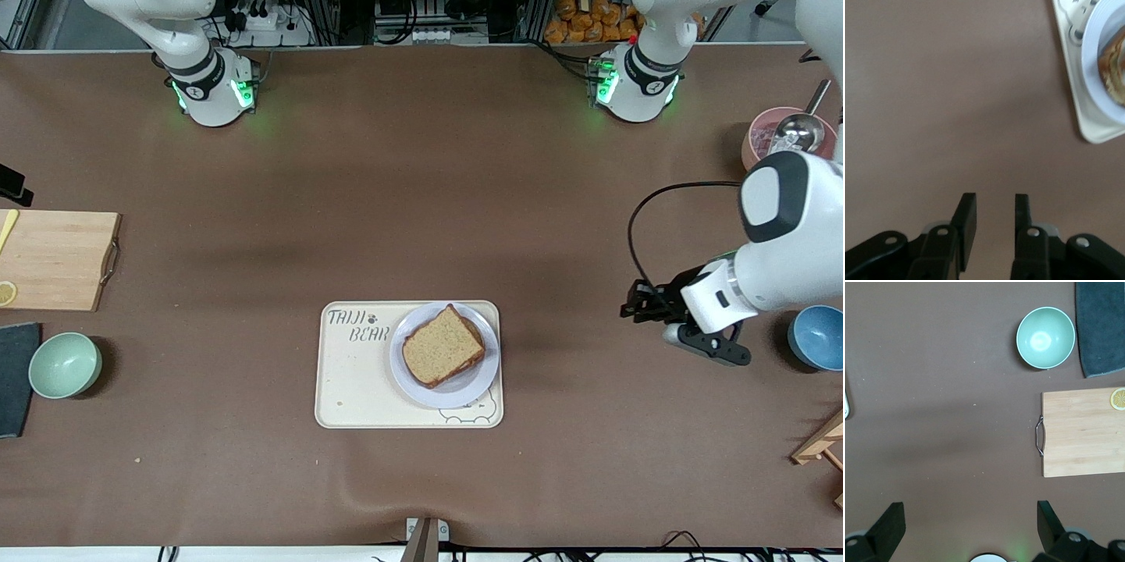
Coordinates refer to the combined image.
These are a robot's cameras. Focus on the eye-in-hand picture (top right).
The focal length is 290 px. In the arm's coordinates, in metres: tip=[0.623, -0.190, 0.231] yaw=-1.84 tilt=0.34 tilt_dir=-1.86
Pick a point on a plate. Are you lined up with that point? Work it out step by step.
Plate: pixel (1107, 20)
Going straight down, the gripper lands at: (946, 143)
Error right in the image ≈ 0.232 m
Error up in the image ≈ 0.170 m
Image right, in the arm's axes = (cos(yaw), sin(yaw)) = (cos(-1.84), sin(-1.84)) = (-0.266, -0.964)
Image up, in the arm's axes = (-sin(yaw), cos(yaw)) = (0.964, -0.266)
Move = error right × image right + error up × image up = 0.232 × (-0.266, -0.964) + 0.170 × (0.964, -0.266) = (0.102, -0.269) m
New position = tip + move = (0.623, -0.190) + (0.102, -0.269) = (0.725, -0.459) m
Length of the move = √(0.102² + (-0.269)²) = 0.288 m
Lined up (within 0.02 m)? 0.288 ≥ 0.02, so no
